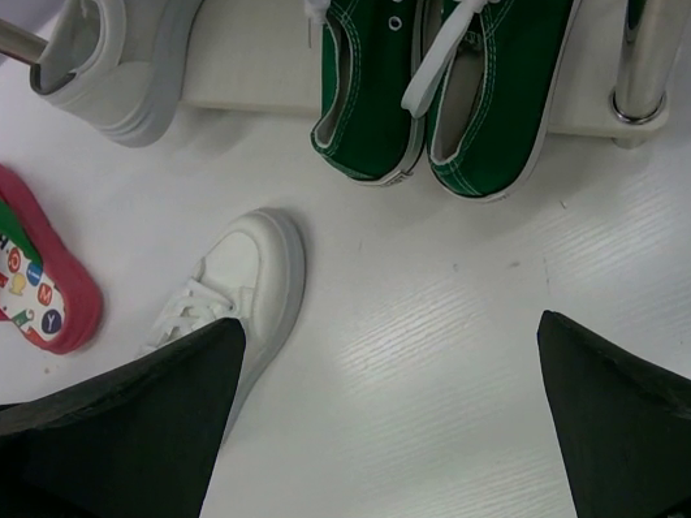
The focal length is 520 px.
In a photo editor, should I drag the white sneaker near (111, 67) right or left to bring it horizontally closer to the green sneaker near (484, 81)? right
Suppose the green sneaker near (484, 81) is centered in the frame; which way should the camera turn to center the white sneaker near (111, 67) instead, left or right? left
